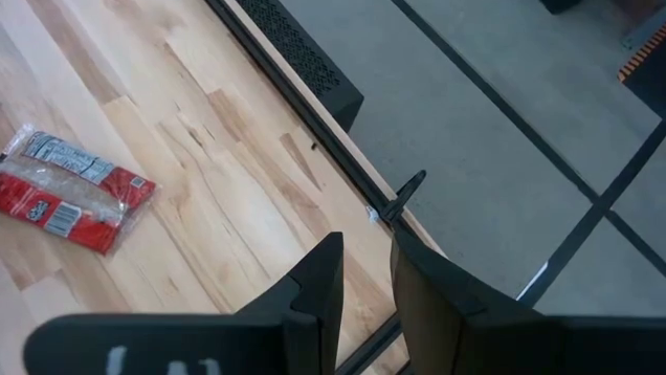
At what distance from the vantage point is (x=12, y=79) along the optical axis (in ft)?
1.552

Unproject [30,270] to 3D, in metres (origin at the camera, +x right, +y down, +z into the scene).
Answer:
(-0.349, 0.096, 0.387)

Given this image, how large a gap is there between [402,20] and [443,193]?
3.357 feet

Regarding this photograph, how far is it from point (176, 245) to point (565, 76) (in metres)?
2.324

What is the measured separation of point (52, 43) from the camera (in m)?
0.503

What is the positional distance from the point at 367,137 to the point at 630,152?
1547mm

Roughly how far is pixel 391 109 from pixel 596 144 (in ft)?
3.913

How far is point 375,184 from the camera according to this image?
1.622 feet

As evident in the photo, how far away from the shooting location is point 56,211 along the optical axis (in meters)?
0.405

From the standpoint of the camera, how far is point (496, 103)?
1791 mm

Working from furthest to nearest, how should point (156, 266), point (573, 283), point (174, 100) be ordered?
1. point (573, 283)
2. point (174, 100)
3. point (156, 266)

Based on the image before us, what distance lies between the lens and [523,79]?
6.220 ft

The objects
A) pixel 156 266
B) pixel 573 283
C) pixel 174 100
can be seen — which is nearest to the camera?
pixel 156 266

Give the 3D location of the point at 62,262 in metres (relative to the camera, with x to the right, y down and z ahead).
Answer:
(-0.319, 0.088, 0.395)

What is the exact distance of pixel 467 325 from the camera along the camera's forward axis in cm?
5.7

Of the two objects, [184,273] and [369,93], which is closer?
[184,273]

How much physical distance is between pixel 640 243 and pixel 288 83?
201.5 cm

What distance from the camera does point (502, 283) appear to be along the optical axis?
56.88 inches

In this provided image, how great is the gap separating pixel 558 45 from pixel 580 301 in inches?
59.95

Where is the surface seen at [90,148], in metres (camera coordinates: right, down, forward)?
(-0.326, -0.053, 0.452)

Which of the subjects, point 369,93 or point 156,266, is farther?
point 369,93

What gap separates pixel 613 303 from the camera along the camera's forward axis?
4.953 feet

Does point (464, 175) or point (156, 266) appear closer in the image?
point (156, 266)
